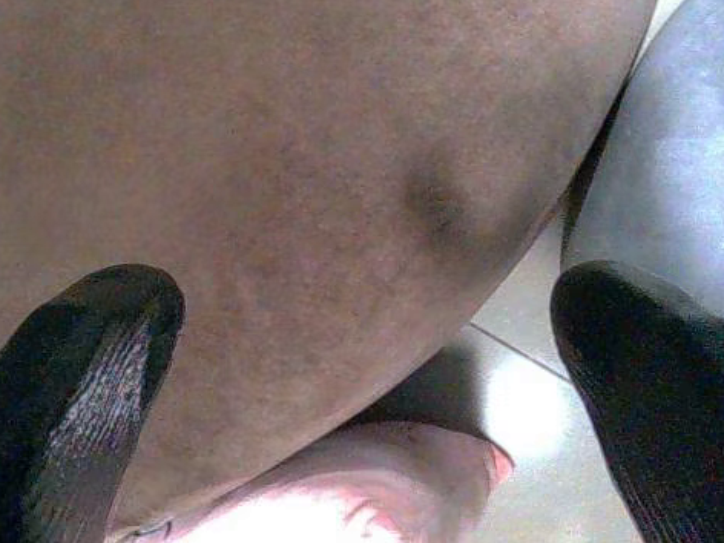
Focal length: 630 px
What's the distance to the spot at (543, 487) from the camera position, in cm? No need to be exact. around 68 centimeters
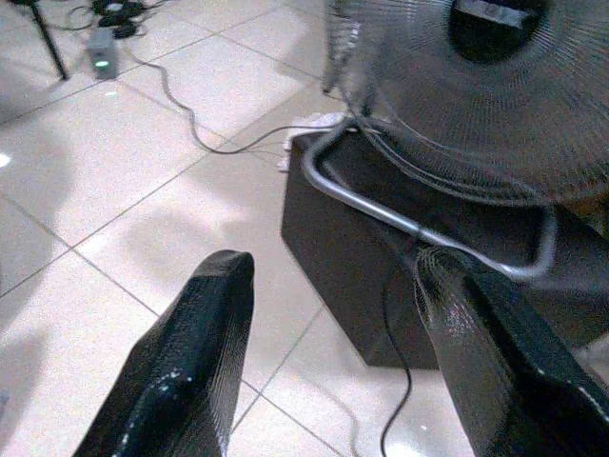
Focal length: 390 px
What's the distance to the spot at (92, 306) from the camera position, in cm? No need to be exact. around 84 centimeters
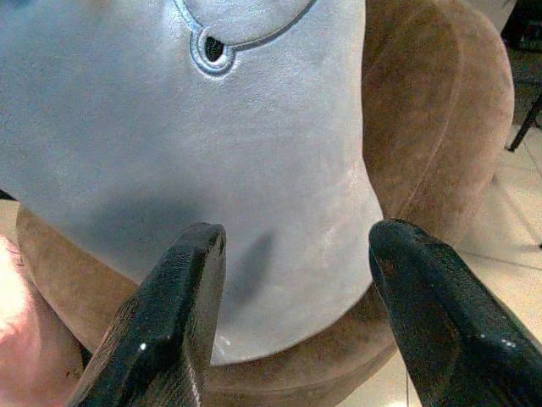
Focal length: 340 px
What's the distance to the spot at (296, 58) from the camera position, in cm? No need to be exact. around 15 centimeters
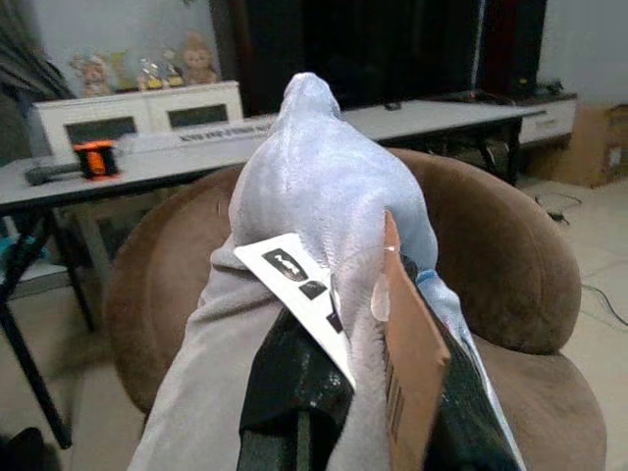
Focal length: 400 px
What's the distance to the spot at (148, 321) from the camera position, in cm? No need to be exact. around 65 centimeters
